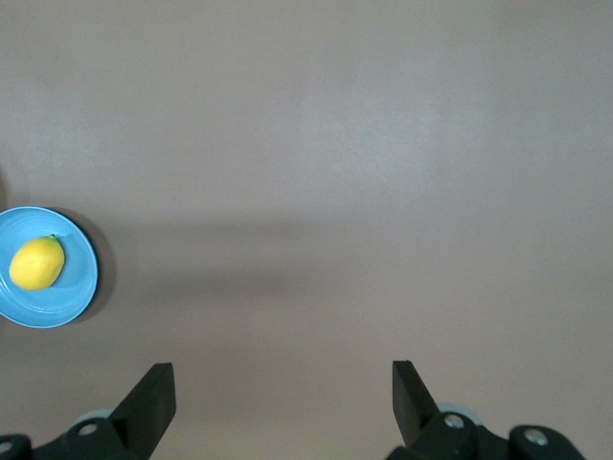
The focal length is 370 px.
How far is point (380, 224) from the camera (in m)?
0.582
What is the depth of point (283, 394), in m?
0.627
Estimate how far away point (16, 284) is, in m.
0.551
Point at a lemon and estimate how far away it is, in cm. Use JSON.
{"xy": [36, 264], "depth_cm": 54.5}
